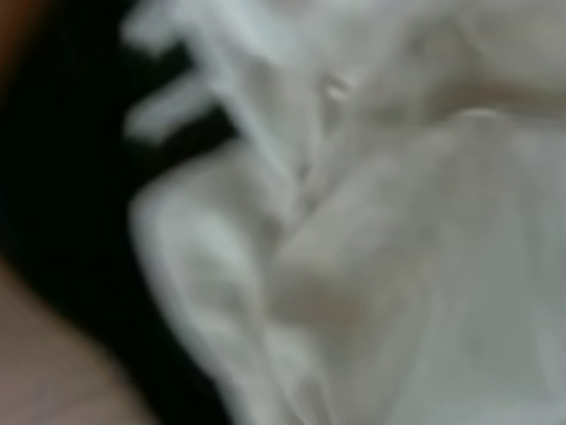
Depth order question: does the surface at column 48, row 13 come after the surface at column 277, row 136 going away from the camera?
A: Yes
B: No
A: Yes
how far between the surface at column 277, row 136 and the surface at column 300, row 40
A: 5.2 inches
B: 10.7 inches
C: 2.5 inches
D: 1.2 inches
D: 1.2 inches
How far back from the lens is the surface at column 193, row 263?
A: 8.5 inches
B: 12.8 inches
A: 8.5 inches
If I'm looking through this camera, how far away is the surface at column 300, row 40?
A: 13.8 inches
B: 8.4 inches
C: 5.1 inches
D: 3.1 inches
B: 8.4 inches
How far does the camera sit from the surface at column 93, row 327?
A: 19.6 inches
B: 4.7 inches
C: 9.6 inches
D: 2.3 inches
C: 9.6 inches
